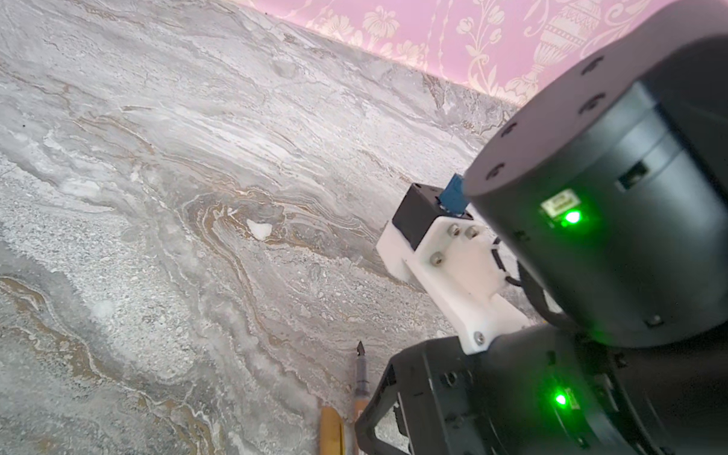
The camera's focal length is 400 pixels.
Q: Check whether the surface at (x=323, y=336) lies at a greater depth than the surface at (x=594, y=373).
A: Yes
Q: What's the range from the camera to the surface at (x=52, y=219)?
A: 261mm
Q: How far away does the surface at (x=405, y=28) sit from the point where this was shot?
A: 609mm
Q: between the surface at (x=348, y=232) and the surface at (x=408, y=421) which is further from camera
A: The surface at (x=348, y=232)
Q: What's the camera depth reading for the surface at (x=525, y=71)?
A: 698mm
Q: If I drew a straight line from the surface at (x=408, y=421) to the surface at (x=52, y=219), how long would it be?
A: 259mm
